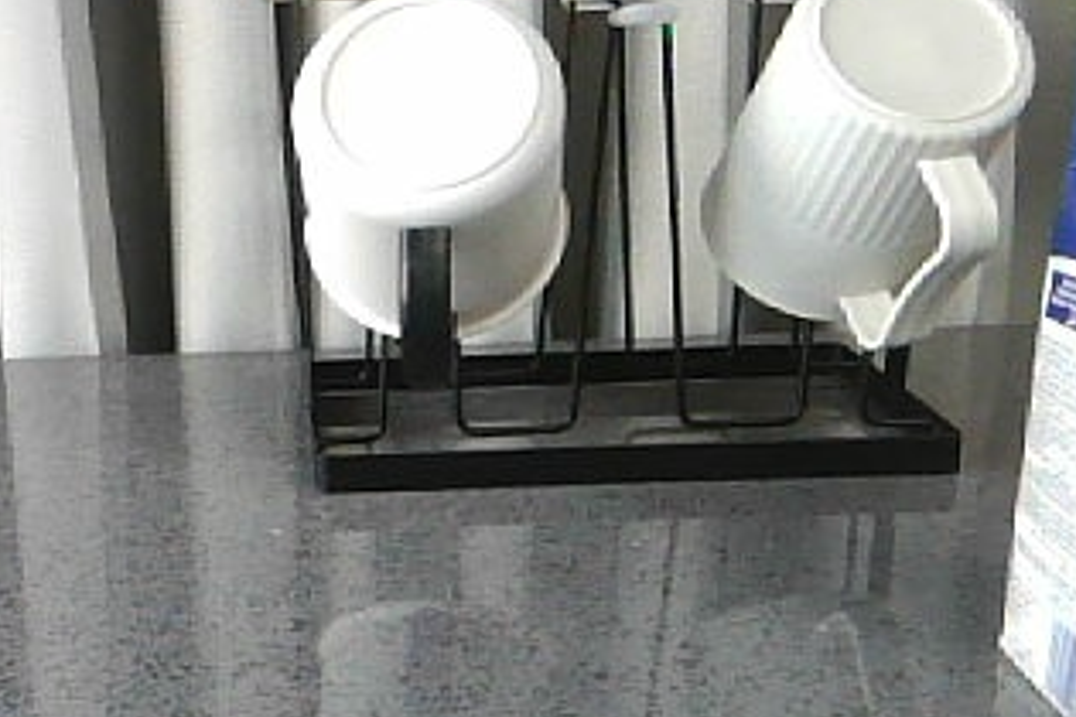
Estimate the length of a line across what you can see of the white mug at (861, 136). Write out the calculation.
Actual size ≈ 8.6 cm
Opposite edges: (756, 84), (994, 203)
Size in the image = √((994 − 756)² + (203 − 84)²) = 266 px
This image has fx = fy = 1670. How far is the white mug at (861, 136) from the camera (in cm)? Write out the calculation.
Distance = focal length × actual size / size in the image = 1670 × 8.6 / 266 = 54.0 cm
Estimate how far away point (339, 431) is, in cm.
62.7
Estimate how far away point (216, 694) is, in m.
0.45
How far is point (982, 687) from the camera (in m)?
0.43
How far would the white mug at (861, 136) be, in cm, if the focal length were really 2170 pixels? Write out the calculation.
Distance = focal length × actual size / size in the image = 2170 × 8.6 / 266 = 70.2 cm
